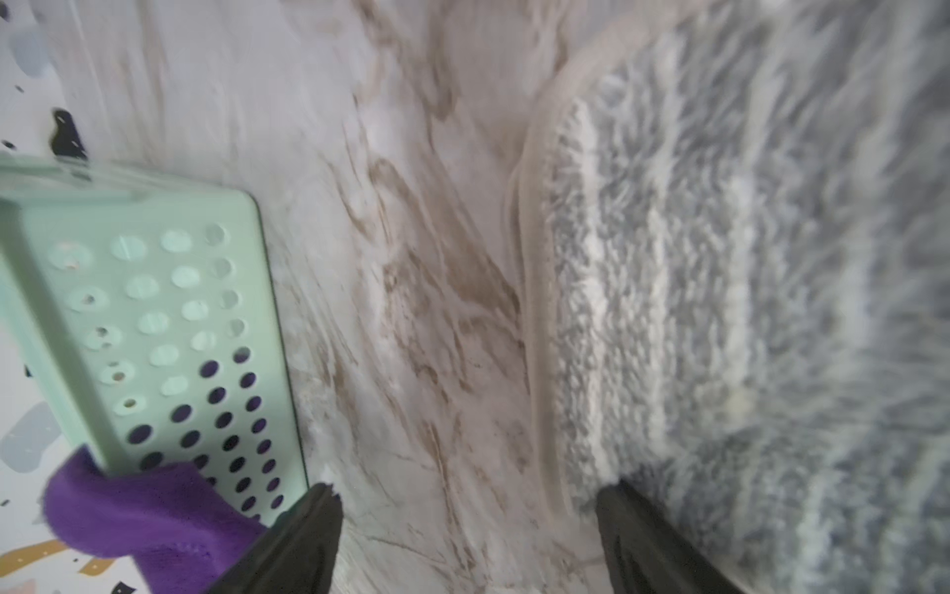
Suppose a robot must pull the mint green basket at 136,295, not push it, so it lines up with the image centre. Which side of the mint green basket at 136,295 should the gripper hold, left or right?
right
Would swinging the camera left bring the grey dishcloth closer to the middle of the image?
no
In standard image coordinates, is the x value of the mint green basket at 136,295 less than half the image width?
yes
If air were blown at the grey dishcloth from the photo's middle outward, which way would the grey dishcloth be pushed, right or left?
right
